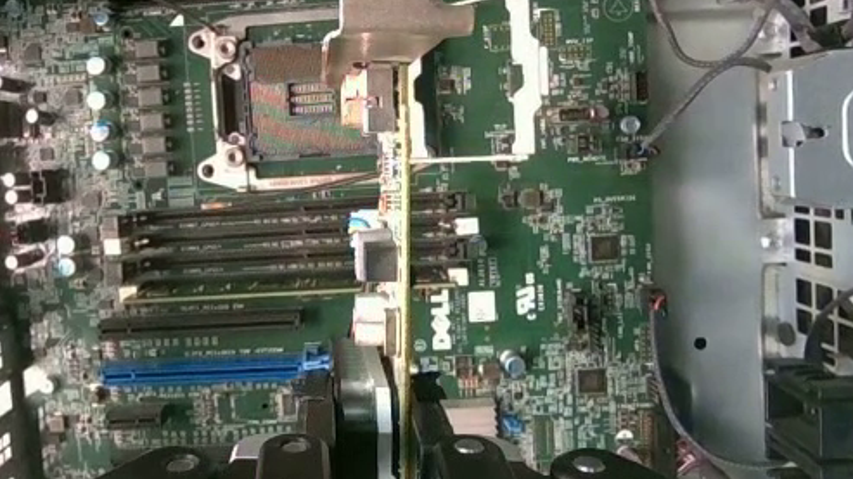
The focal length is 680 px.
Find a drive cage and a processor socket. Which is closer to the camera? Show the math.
Drive cage: at (826, 140), depth ≈ 20.7 cm
Processor socket: at (288, 108), depth ≈ 29.4 cm
Depths: 20.7 < 29.4
Answer: drive cage
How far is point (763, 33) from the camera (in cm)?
29.5
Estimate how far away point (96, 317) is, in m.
0.31
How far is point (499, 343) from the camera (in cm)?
29.7
